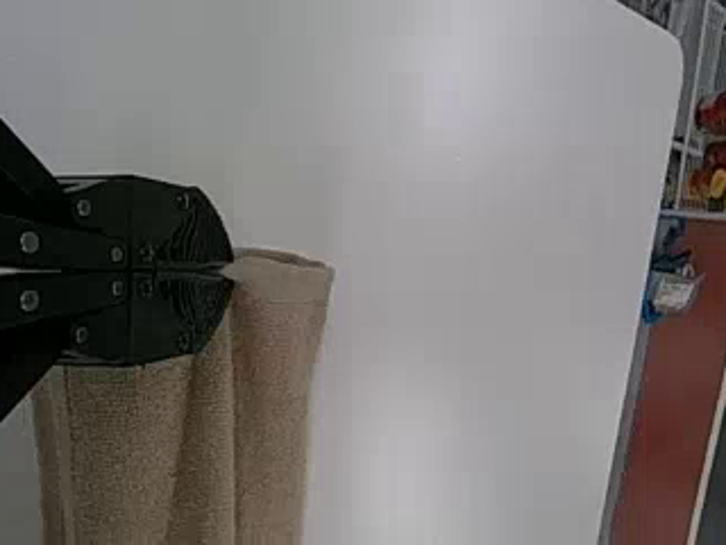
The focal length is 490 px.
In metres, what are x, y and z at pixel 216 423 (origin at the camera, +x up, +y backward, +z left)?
(-0.081, -0.268, 0.077)

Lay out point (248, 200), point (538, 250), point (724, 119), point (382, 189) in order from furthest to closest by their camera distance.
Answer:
1. point (724, 119)
2. point (538, 250)
3. point (382, 189)
4. point (248, 200)

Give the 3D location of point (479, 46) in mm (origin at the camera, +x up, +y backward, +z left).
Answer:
(166, -354, -86)

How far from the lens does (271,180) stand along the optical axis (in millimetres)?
298

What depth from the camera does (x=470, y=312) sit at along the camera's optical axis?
1.297 ft

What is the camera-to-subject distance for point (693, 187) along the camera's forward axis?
50.63 inches

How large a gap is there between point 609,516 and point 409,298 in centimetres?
234.8

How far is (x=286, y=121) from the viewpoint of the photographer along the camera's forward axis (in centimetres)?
29.6

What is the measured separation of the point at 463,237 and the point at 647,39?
11.26 inches

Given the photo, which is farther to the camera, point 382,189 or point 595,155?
point 595,155

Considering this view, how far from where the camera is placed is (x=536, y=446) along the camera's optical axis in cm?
46.9

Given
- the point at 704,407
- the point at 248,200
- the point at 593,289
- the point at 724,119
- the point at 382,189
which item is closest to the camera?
the point at 248,200

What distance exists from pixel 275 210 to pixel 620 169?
34.8cm

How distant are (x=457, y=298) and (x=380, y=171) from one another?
0.121m

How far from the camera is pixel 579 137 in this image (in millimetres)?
424

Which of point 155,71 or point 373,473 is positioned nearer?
point 155,71

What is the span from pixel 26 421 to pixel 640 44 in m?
0.556

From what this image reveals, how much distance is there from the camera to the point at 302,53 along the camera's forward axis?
0.293 m

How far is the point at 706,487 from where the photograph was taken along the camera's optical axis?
2.621 m

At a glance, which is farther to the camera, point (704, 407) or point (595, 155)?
point (704, 407)

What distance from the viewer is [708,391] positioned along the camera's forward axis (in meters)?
2.450

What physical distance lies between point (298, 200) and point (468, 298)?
0.164 m

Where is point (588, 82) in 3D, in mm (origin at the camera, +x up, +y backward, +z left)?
(168, -418, -199)
